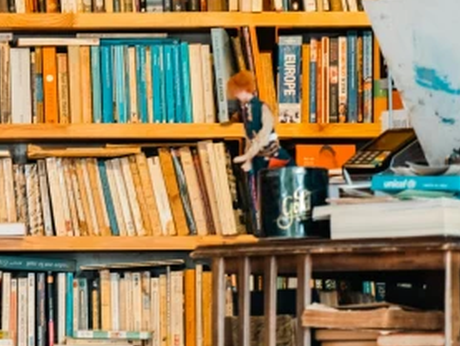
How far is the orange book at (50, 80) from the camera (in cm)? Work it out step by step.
Edge pixels: (49, 46), (51, 124)
Real size ≈ 24.3 cm
Apparent size = √((51 - 49)² + (124 - 46)²) = 78 px
Focal length ≈ 1610 px
Distance = focal length · real size / apparent size = 1610 · 24.3 / 78 = 501.6 cm
